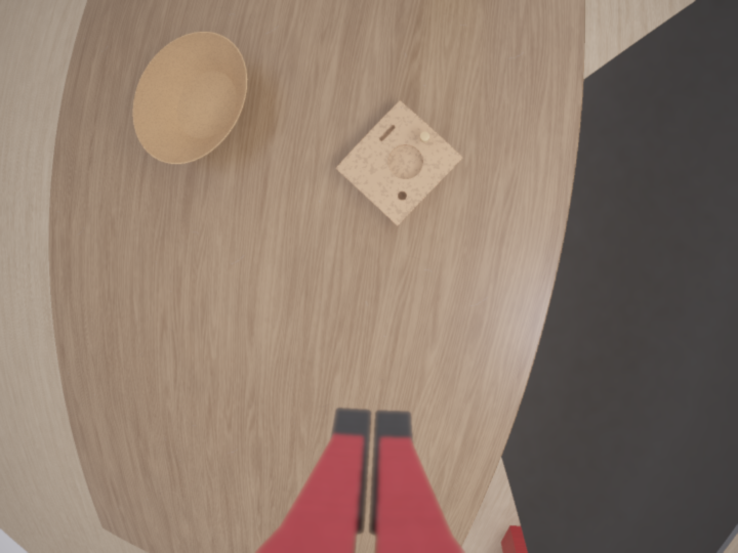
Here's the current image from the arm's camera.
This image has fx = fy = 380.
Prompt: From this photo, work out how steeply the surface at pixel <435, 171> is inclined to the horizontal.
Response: ~0 degrees

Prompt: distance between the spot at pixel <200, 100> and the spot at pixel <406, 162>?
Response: ~10.7 inches

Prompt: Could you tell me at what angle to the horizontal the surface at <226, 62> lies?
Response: ~51 degrees

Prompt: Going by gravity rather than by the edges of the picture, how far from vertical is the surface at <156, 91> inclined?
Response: ~37 degrees

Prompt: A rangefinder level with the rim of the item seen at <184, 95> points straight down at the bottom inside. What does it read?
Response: ~1.9 inches

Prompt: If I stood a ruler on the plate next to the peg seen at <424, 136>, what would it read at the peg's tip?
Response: ~0.5 inches

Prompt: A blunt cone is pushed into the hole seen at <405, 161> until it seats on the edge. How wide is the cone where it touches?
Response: ~1.5 inches

